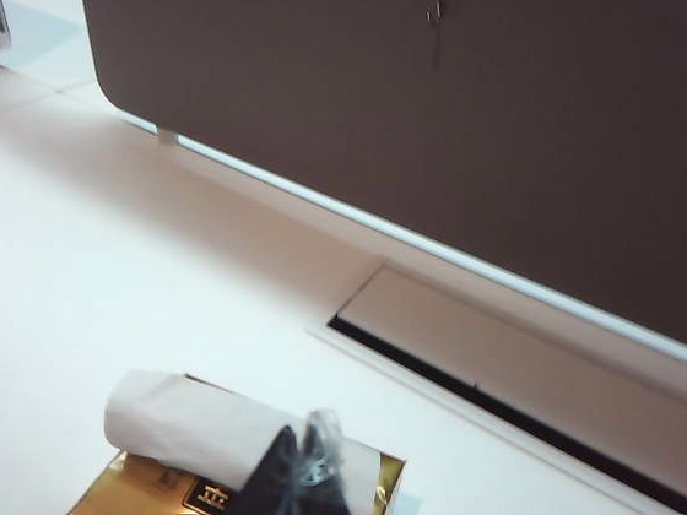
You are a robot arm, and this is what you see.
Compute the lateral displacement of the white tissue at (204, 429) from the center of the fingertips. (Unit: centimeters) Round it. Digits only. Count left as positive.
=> 6
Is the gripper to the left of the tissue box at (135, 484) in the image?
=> No.
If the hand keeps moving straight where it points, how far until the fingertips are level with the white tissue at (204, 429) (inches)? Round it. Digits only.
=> 4
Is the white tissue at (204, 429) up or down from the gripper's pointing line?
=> down
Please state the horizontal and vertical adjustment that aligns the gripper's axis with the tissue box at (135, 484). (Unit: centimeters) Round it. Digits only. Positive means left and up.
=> [10, -16]
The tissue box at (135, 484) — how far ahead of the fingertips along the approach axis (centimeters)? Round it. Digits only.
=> 9
